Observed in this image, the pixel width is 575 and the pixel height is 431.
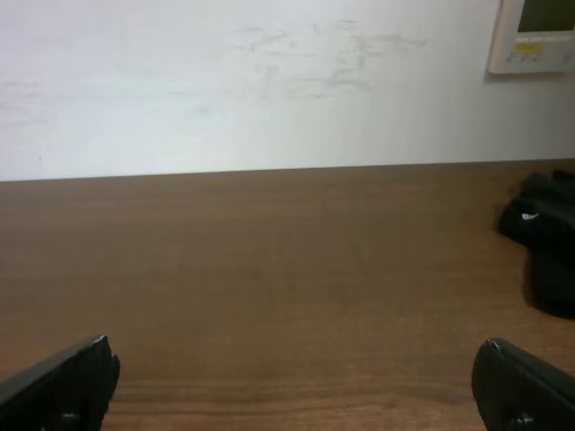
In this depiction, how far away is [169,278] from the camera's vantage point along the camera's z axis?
396 millimetres

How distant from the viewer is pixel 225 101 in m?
0.57

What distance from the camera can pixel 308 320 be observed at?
33.9 centimetres

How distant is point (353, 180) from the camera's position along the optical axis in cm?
58.4

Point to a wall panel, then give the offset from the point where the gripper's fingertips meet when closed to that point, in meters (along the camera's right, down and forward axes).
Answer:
(548,34), offset (0.365, -0.290, 0.439)

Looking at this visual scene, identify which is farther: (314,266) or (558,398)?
(314,266)

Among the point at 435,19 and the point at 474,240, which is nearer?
the point at 474,240

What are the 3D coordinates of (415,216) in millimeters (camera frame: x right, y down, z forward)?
(161, 1, 488)

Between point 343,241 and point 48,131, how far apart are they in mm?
469

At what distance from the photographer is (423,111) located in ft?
1.95

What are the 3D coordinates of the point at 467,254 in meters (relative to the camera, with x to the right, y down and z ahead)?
(0.195, 0.042, 0.416)

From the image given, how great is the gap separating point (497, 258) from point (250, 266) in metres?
0.26

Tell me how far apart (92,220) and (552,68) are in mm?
683

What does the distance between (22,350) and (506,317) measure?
41.0cm

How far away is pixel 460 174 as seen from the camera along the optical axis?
0.59m

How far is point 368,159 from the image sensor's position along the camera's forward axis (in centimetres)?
63.0

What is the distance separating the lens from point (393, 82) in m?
0.57

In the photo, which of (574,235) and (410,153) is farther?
(410,153)
